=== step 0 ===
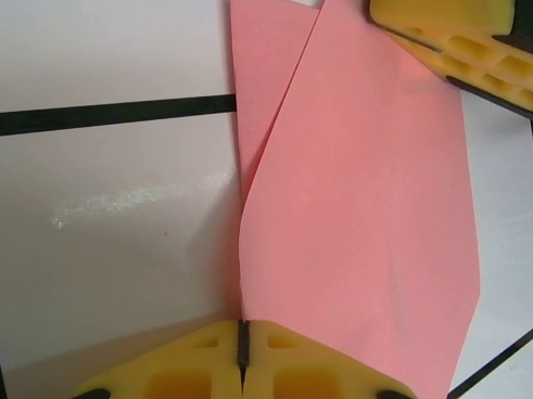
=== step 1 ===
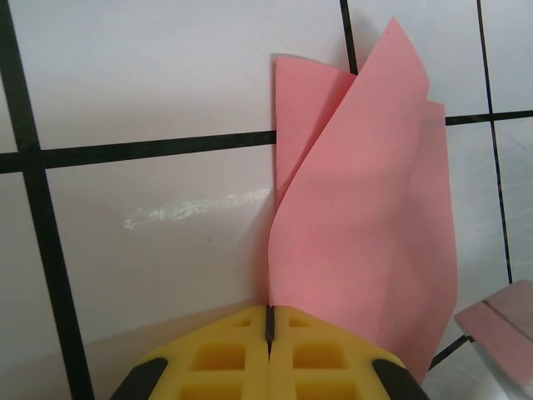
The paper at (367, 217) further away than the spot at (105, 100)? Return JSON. {"estimate": true}
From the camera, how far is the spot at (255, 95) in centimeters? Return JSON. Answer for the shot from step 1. {"estimate_cm": 9.6}
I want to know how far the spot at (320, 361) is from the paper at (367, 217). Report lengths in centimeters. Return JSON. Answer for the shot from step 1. {"estimate_cm": 5.3}
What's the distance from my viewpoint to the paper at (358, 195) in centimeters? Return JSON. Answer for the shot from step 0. {"estimate_cm": 12.0}
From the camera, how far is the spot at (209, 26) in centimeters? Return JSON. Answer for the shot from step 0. {"estimate_cm": 9.3}
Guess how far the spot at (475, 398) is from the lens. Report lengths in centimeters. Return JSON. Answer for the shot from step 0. {"estimate_cm": 15.3}
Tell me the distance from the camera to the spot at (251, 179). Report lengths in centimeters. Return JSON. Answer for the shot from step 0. {"estimate_cm": 9.9}
